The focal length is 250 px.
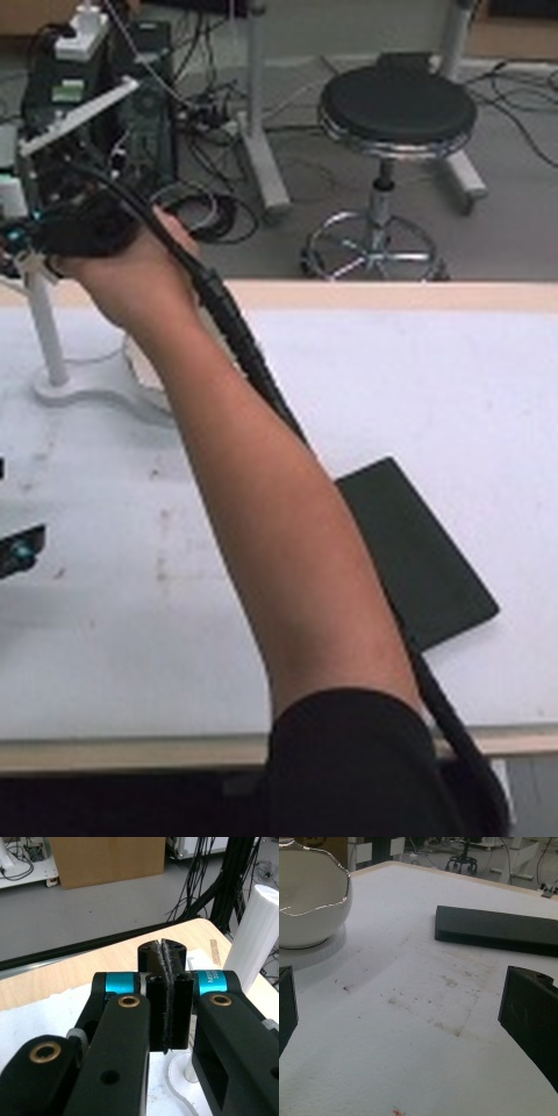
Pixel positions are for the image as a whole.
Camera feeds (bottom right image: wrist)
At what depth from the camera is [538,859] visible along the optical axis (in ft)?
10.179

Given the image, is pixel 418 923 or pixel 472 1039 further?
pixel 418 923

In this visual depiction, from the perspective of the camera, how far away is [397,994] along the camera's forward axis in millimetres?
264

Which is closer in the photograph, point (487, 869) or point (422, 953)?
point (422, 953)

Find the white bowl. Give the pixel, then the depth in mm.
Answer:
(290, 892), 307 mm

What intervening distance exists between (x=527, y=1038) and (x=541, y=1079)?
0.469 feet

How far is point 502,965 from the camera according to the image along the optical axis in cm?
34.2

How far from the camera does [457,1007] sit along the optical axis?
26.4cm

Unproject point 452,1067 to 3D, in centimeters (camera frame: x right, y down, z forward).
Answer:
(2.6, 7.2, 20.5)

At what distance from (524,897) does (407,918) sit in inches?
11.82

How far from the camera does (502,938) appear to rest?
14.38 inches

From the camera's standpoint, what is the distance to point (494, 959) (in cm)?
35.2

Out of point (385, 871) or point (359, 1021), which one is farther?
point (385, 871)

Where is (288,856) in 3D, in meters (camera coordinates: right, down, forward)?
(-0.157, -0.147, 0.284)

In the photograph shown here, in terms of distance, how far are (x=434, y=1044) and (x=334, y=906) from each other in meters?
0.169

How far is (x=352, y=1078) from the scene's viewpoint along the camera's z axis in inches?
7.10

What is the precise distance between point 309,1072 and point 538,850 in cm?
378.6

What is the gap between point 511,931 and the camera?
1.264 feet
